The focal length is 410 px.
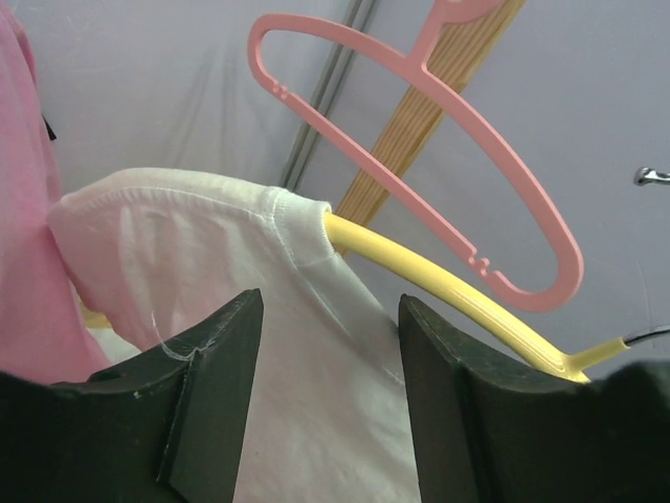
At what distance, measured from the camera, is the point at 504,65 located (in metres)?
0.519

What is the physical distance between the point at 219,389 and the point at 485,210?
22.38 inches

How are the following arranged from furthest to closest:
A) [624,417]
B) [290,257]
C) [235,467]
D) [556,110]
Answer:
[556,110] > [290,257] > [235,467] > [624,417]

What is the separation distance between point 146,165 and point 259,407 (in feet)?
1.526

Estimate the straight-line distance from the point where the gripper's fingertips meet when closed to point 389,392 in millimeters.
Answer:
43

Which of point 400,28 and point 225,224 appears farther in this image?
point 400,28

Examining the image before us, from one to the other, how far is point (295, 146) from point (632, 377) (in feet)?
2.487

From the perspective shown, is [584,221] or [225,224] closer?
[225,224]

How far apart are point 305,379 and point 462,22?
280mm

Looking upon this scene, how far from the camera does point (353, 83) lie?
26.39 inches

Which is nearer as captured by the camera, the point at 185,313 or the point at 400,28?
the point at 185,313

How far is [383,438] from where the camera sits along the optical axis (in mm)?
164

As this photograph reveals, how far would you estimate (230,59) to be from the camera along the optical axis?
51.9 centimetres

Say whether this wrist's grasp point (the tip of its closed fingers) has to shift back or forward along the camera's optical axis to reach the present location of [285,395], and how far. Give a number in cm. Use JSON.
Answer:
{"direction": "forward", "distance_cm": 3.1}

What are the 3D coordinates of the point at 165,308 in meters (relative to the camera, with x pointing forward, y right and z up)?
(0.195, -0.081, -0.026)

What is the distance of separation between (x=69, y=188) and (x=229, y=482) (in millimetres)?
505

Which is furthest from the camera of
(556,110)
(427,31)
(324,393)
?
(556,110)

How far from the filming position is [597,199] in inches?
19.72

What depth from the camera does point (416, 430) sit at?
0.113 metres

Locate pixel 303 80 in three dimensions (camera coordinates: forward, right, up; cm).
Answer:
(64.4, -5.0, 27.3)

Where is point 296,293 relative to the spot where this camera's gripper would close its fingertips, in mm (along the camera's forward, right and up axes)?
(4, -12, 2)

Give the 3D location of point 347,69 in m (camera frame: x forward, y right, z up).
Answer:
(0.662, 0.020, 0.298)

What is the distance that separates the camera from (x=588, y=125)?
48.1 centimetres

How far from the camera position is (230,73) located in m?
0.536

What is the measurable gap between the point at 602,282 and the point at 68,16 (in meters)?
0.658

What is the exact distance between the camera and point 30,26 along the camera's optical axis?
13.83 inches

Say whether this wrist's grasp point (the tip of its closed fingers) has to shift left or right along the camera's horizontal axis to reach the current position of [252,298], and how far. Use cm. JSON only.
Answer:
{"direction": "left", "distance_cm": 2.5}
